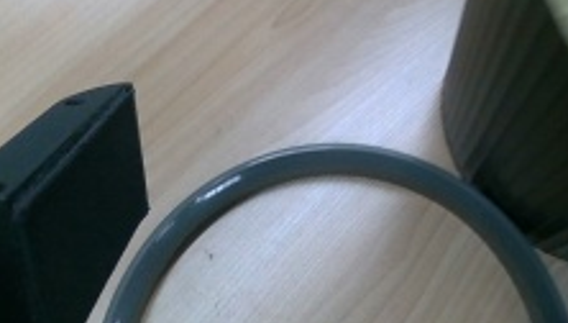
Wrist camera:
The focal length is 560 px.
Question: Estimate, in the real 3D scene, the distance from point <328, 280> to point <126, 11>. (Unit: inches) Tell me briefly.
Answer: A straight line from point <328, 280> to point <126, 11> would be 9.3 in long.

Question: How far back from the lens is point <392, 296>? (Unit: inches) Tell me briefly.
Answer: From the viewpoint of this photo, point <392, 296> is 12.5 in away.

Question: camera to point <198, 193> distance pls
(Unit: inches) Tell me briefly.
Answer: From where the picture was taken, point <198, 193> is about 13.2 in away.

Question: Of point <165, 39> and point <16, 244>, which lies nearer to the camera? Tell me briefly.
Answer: Between point <165, 39> and point <16, 244>, the lens is nearest to point <16, 244>.

